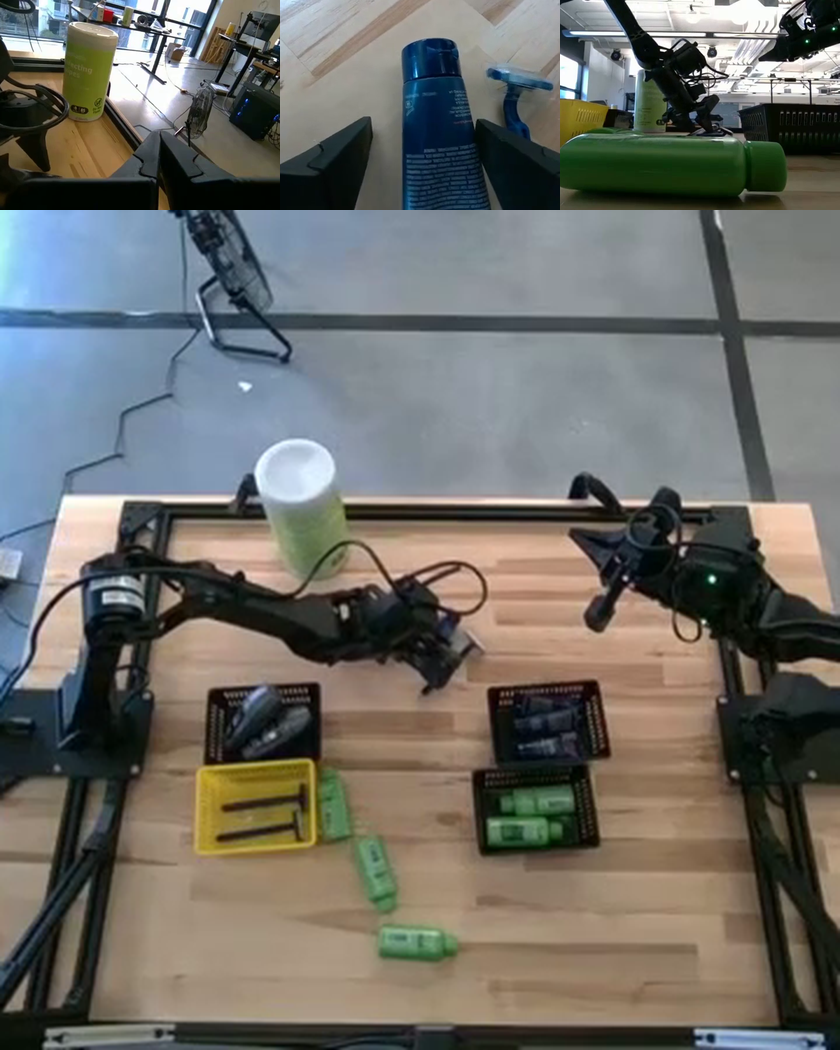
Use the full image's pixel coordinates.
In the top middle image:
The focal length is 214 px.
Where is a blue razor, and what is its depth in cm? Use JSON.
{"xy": [516, 93], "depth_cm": 11.5}
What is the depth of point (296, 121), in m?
0.103
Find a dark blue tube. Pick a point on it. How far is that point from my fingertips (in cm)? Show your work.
Where the fingertips would meet: at (423, 131), depth ≈ 11.0 cm
Dark blue tube: at (439, 146), depth ≈ 8.5 cm
Forward = object depth − fingertip depth = 8.5 − 11.0 = -2.5 cm
Right of the fingertips ≈ 0.4 cm
Down from the fingertips ≈ 0.2 cm
Distance = √(forward² + right² + down²) = √((-2.5)² + 0.4² + 0.2²) = 2.5 cm
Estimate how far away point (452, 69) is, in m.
0.092
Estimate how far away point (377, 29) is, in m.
0.126
